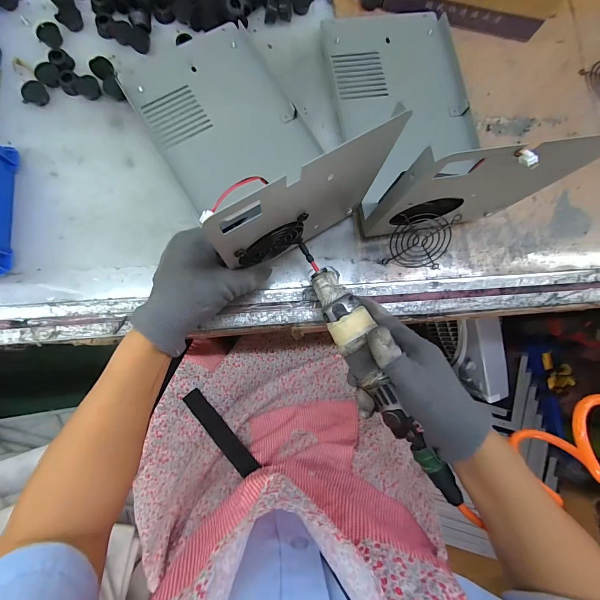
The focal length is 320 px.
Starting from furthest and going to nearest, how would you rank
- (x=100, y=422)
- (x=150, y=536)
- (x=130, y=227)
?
(x=150, y=536), (x=130, y=227), (x=100, y=422)

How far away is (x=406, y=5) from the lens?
392 millimetres

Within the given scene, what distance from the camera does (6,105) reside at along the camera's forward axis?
1.176 feet

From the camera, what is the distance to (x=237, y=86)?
14.37 inches

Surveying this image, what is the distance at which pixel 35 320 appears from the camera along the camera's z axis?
335mm

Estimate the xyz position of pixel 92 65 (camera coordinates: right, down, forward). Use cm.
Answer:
(-23.1, -26.1, 35.6)

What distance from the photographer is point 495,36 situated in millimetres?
414

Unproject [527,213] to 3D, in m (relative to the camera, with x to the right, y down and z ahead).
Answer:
(0.275, -0.105, 0.387)

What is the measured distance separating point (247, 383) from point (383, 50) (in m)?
0.470

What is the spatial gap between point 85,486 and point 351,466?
26.0 centimetres

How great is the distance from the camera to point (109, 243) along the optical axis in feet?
1.155

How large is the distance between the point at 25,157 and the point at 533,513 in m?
0.611

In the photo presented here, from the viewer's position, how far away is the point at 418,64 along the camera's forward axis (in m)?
0.379

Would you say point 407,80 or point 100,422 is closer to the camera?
point 100,422

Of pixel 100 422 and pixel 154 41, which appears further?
pixel 154 41

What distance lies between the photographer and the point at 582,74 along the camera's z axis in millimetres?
409

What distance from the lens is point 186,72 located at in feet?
1.203

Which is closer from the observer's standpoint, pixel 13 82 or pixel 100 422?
pixel 100 422

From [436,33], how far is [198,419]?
56.5 cm

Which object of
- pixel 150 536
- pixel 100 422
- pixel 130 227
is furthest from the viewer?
pixel 150 536

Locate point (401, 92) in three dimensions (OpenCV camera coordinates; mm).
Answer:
(120, -245, 378)

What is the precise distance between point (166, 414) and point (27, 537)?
0.199 meters

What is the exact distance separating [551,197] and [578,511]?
2.156ft
